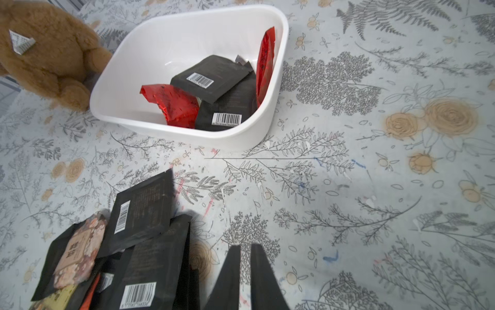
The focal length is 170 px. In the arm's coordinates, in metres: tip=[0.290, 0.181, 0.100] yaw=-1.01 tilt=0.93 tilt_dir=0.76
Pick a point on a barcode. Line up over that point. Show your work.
Barcode: pixel (200, 80)
Going straight down, the gripper lands at: (269, 249)
Gap right in the image: about -0.073 m
Gap up in the image: about 0.183 m
Image right, in the arm's axes = (cos(yaw), sin(yaw)) = (cos(-1.01), sin(-1.01)) = (0.532, -0.847)
Image up, in the arm's axes = (-sin(yaw), cos(yaw)) = (0.847, 0.532)
Move = gap right * image right + gap up * image up = -0.073 * (0.532, -0.847) + 0.183 * (0.847, 0.532) = (0.116, 0.159) m
Target = tip + move = (0.290, 0.181) + (0.116, 0.159) = (0.406, 0.340) m
Distance to move = sqrt(0.116^2 + 0.159^2) = 0.197 m
Lined up already (within 0.02 m)? 0.197 >= 0.02, so no
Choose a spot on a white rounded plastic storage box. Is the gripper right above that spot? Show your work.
White rounded plastic storage box: pixel (171, 42)
Going straight down, the gripper lands at: (269, 249)
Gap right in the image: about -0.135 m
Gap up in the image: about 0.274 m
Image right, in the arm's axes = (cos(yaw), sin(yaw)) = (cos(-1.01), sin(-1.01)) = (0.532, -0.847)
Image up, in the arm's axes = (-sin(yaw), cos(yaw)) = (0.847, 0.532)
Move = gap right * image right + gap up * image up = -0.135 * (0.532, -0.847) + 0.274 * (0.847, 0.532) = (0.160, 0.260) m
Target = tip + move = (0.290, 0.181) + (0.160, 0.260) = (0.450, 0.441) m
Distance to move = sqrt(0.160^2 + 0.260^2) = 0.305 m
Lined up (within 0.02 m)? 0.305 >= 0.02, so no
